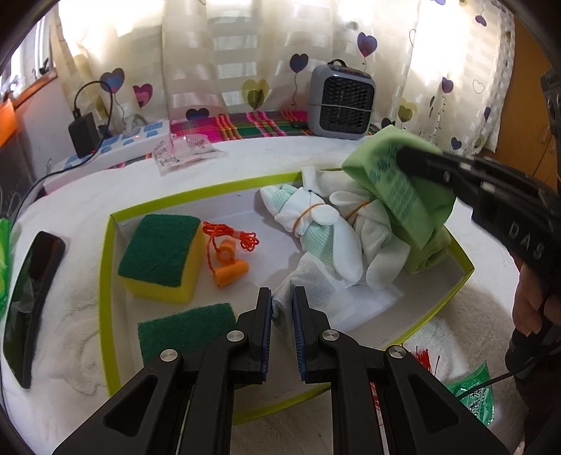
the white cloth at (315, 277) z-depth: 134 mm
the yellow-green sponge at (161, 252) depth estimate: 121 mm
the rolled green towel at (431, 252) depth from viewpoint: 140 mm
camera-to-point (168, 144) distance: 239 mm
Euclidean the shallow green-edged tray at (106, 266)–the white cloth at (315, 277): 140 mm
farther target (the heater at (341, 101), the shallow green-edged tray at (106, 266)): the heater
d(the heater at (341, 101), the yellow-green sponge at (161, 252)): 335 mm
point (414, 123)/point (320, 266) closer to camera: point (320, 266)
